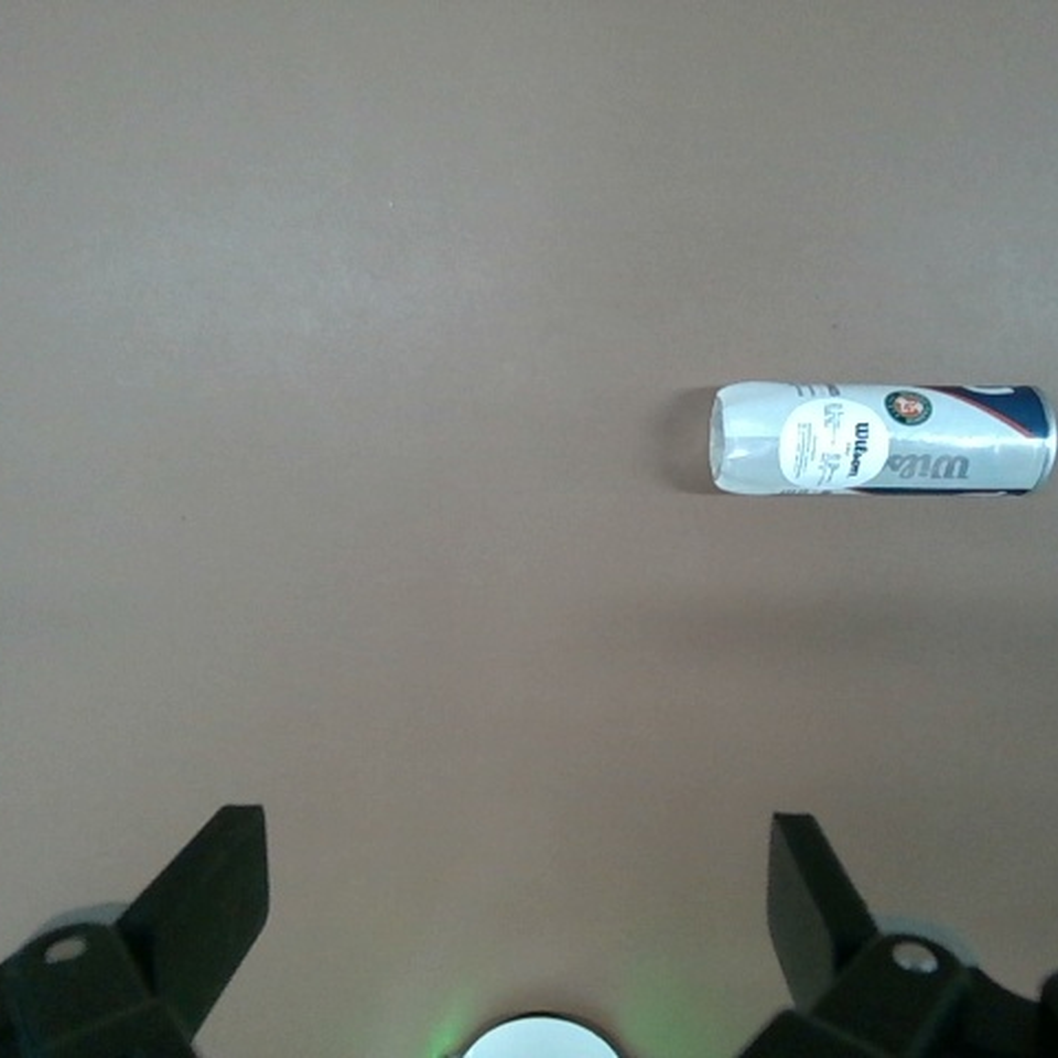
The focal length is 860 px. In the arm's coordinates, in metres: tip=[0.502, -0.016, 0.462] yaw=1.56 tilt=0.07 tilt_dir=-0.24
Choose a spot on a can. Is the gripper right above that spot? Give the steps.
Can: pixel (783, 439)
Where the gripper would land: (569, 525)
Error right in the picture ≈ 0.139 m
Error up in the picture ≈ 0.064 m
Picture right, in the arm's axes = (cos(yaw), sin(yaw)) = (cos(1.56), sin(1.56)) = (0.011, 1.000)
Picture up, in the arm's axes = (-sin(yaw), cos(yaw)) = (-1.000, 0.011)
Move = error right · picture right + error up · picture up = 0.139 · (0.011, 1.000) + 0.064 · (-1.000, 0.011) = (-0.062, 0.140) m
Goal = tip + move = (0.502, -0.016) + (-0.062, 0.140) = (0.440, 0.124) m
Length of the move = √((-0.062)² + 0.140²) = 0.153 m
Lined up (within 0.02 m)? 0.153 ≥ 0.02, so no
